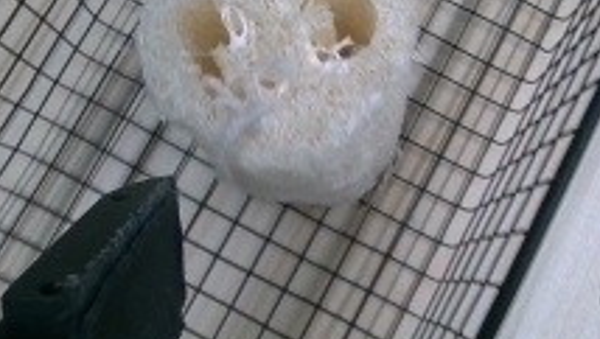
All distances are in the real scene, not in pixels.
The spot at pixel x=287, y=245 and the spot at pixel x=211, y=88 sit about 9.1 centimeters from each other.
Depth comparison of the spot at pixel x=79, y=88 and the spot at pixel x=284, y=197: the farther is the spot at pixel x=79, y=88.
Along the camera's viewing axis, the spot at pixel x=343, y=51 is 13.6 centimeters out.
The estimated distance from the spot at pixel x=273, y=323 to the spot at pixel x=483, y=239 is 7.7 centimeters.
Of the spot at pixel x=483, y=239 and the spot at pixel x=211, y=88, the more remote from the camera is the spot at pixel x=483, y=239.
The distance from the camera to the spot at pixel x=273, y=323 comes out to 20.4 centimeters.
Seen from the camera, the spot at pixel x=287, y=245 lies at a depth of 20.7 centimeters.
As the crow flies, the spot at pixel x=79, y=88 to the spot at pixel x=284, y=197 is 10.7 centimeters.
